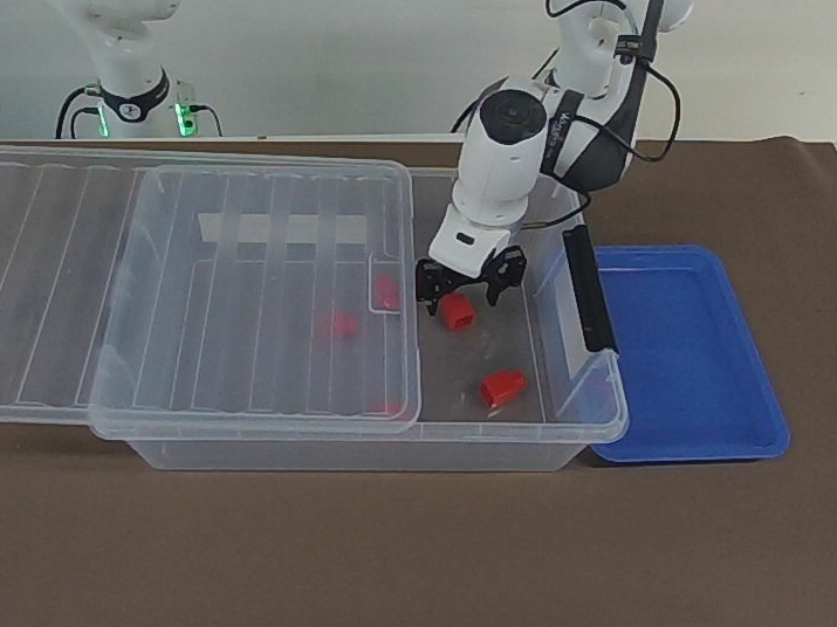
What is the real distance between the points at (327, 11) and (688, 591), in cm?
144.9
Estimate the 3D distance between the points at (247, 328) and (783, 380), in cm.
73.5
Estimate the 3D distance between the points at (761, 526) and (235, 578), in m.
0.635
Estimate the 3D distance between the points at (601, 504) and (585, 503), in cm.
1.9
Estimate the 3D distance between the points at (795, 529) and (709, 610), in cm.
16.2
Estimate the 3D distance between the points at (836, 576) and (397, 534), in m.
0.517
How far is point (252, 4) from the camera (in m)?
1.723
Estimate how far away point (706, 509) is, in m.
0.882
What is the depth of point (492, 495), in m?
0.892
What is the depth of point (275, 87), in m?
1.932
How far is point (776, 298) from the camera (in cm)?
107.2
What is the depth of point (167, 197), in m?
0.934
